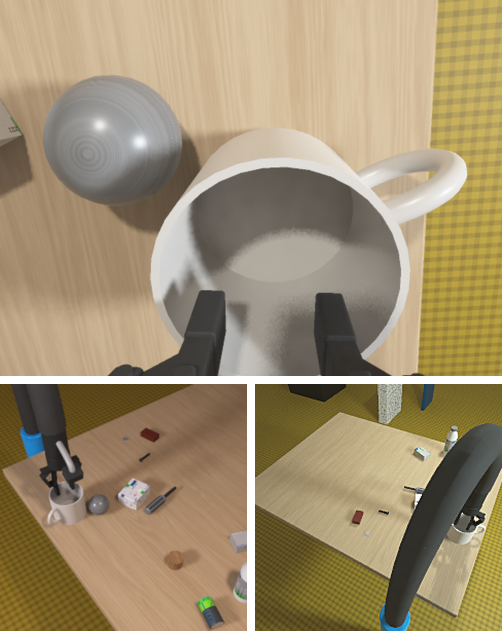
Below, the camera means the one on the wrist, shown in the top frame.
> I want the depth gap: how far behind the ball seen at (112, 140) is the mug seen at (292, 248)?
A) 6 cm
B) 4 cm
C) 12 cm
A) 6 cm
> Need depth of the spot at (234, 184) from the camera.
A) 19 cm
B) 42 cm
A) 19 cm
> I'd like to know which is nearer the camera: the spot at (492, 73) or the spot at (136, 305).
A) the spot at (136, 305)
B) the spot at (492, 73)
A) the spot at (136, 305)
> At what distance from the camera does the spot at (444, 190) appear?
A) 13 cm
B) 4 cm
C) 7 cm
A) 13 cm
> Which one is deeper in the image, the spot at (48, 10) or the spot at (116, 293)?
A) the spot at (48, 10)
B) the spot at (116, 293)
B) the spot at (116, 293)
> Find the distance between the spot at (312, 256) and the camera.
A) 20 cm
B) 7 cm
C) 4 cm
D) 12 cm
A) 20 cm
